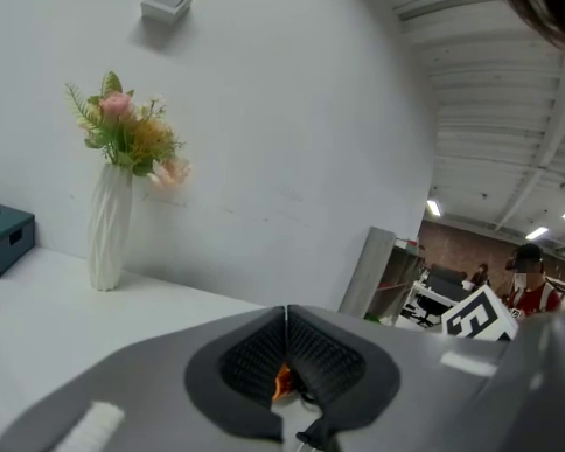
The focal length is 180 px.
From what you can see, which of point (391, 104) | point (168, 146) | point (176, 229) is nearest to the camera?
point (168, 146)

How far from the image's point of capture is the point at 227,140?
1.200 feet

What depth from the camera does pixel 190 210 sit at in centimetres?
36.1

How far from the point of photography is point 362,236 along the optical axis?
778 mm

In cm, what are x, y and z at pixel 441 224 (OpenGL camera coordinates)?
(423.3, 0.7, -376.0)

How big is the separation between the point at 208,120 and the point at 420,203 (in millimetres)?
1568

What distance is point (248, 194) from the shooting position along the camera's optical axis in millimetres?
429

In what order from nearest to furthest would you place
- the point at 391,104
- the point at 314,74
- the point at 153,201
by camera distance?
1. the point at 153,201
2. the point at 314,74
3. the point at 391,104

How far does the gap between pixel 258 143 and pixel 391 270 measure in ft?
3.02

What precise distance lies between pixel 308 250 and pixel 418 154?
1131 millimetres

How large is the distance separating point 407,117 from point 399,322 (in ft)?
4.78

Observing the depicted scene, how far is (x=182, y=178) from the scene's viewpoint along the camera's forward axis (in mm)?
259

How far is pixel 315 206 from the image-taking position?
0.56 meters

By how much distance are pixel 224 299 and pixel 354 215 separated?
22.85 inches

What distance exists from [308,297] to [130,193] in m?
0.65

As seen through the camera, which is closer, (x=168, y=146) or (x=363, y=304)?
(x=168, y=146)

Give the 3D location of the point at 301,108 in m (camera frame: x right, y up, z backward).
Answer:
(0.057, 0.338, -0.446)

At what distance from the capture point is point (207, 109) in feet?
1.05

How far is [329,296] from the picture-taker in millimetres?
742

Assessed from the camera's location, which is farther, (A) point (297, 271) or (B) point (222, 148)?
(A) point (297, 271)

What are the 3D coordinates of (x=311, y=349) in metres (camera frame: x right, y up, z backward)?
(0.016, -0.067, -0.084)

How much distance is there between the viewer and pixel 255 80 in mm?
354

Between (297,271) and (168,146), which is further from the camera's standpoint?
(297,271)
